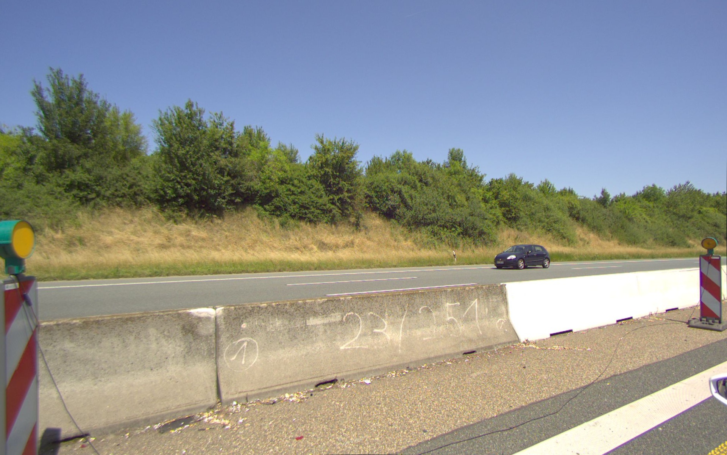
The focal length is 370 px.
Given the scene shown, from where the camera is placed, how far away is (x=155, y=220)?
2349cm

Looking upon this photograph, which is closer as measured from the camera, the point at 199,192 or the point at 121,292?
the point at 121,292

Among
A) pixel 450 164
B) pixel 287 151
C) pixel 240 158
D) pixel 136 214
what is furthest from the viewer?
pixel 450 164

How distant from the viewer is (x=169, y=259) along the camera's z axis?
60.0ft

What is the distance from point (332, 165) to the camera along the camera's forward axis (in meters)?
31.3

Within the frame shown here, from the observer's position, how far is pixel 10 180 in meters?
19.8

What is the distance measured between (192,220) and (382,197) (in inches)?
648

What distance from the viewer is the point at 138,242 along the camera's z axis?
69.2 feet

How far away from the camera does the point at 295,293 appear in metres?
10.4

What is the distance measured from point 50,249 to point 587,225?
54.5 metres

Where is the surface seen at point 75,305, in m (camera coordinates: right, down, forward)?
(-6.67, 1.65, 8.56)

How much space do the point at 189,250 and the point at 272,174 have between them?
29.3 feet

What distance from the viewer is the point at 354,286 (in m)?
11.9

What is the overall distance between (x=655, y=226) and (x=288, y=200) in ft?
186

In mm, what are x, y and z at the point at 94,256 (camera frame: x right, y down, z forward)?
(-12325, 1167, 16910)

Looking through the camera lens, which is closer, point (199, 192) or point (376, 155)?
point (199, 192)

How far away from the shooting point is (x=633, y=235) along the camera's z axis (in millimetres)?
49614

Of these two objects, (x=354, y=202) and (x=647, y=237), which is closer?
(x=354, y=202)

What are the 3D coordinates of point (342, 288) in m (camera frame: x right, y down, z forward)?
(-0.73, 1.72, 11.49)

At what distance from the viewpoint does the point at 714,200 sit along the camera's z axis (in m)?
80.0

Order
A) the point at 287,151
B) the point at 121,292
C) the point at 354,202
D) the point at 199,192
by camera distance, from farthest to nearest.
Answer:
the point at 287,151 → the point at 354,202 → the point at 199,192 → the point at 121,292

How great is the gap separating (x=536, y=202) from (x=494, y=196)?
7697mm

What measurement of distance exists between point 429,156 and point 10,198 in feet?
146
